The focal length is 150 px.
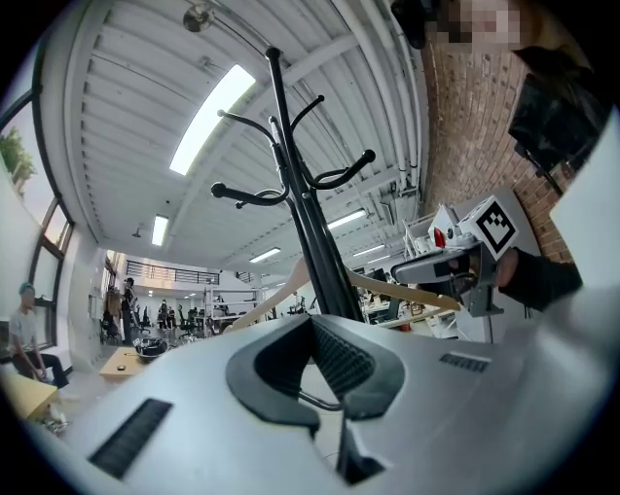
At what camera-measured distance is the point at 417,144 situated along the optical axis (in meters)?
1.241

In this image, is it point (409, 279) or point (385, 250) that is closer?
point (409, 279)

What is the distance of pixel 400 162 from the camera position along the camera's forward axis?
151.9cm

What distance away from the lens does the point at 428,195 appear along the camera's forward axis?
204.8cm

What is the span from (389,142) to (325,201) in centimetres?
147.2

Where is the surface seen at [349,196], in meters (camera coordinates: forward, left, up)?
(2.457, -0.701, 0.891)

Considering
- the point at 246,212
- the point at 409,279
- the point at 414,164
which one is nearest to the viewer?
the point at 409,279

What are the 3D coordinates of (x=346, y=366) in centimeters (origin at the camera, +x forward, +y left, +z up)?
(6.8, -2.0, -6.6)

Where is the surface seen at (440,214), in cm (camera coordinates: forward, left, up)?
(71.4, -79.7, 20.1)

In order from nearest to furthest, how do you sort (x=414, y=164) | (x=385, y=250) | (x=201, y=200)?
1. (x=414, y=164)
2. (x=201, y=200)
3. (x=385, y=250)

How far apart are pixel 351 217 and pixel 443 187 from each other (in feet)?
5.083

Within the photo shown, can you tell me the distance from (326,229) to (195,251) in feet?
15.024

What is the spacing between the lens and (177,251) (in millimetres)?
3215

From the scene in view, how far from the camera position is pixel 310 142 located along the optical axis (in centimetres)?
155.7

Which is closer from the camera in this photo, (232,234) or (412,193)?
(412,193)

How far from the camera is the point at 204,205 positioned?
2135mm

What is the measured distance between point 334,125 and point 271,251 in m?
2.877

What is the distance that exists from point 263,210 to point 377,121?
7.465 feet

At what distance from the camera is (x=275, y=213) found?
9.157 ft

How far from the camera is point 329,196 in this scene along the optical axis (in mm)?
2626

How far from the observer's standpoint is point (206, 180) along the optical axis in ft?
5.616

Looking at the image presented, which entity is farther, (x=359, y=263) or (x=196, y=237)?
(x=359, y=263)

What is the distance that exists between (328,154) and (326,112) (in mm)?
568
